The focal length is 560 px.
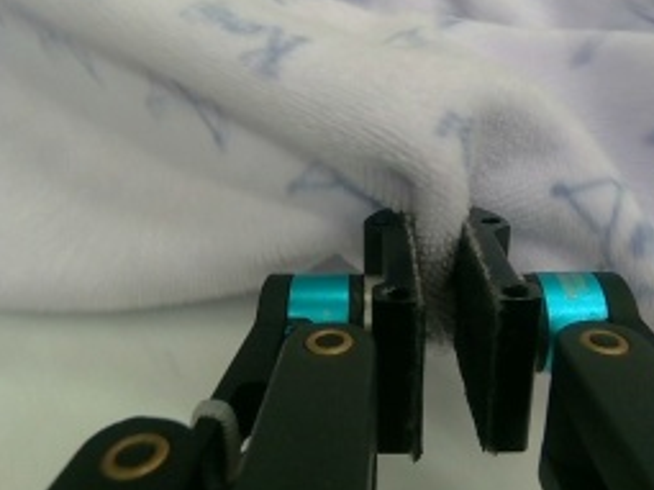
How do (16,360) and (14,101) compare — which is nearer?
(16,360)

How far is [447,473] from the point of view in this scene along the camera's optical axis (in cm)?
10.5

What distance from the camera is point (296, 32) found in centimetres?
13.4

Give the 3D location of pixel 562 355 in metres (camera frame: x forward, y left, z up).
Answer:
(0.065, -0.028, -0.013)

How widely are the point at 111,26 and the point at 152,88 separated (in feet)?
0.06

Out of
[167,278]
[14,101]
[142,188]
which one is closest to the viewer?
[167,278]

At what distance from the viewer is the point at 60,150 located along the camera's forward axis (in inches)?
6.43

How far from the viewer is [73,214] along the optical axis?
14.8cm

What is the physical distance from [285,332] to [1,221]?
10.6 cm

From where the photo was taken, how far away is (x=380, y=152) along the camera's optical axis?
0.11m

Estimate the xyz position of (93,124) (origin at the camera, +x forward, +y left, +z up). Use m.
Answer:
(0.162, 0.065, 0.034)

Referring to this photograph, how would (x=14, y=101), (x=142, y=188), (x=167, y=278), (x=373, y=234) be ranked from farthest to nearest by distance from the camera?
(x=14, y=101)
(x=142, y=188)
(x=167, y=278)
(x=373, y=234)

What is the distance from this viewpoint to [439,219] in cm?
10.2

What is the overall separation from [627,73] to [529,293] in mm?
109

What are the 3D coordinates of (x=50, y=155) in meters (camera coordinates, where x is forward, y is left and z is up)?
(0.164, 0.078, 0.025)

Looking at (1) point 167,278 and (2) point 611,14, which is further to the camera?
(2) point 611,14

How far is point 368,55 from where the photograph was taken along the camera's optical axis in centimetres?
12.7

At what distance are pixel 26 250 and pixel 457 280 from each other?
0.11 m

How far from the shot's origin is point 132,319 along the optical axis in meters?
0.13

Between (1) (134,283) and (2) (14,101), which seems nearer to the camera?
(1) (134,283)

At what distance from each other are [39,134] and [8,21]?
3.7cm

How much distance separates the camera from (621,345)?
66 mm

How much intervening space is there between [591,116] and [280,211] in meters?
0.09
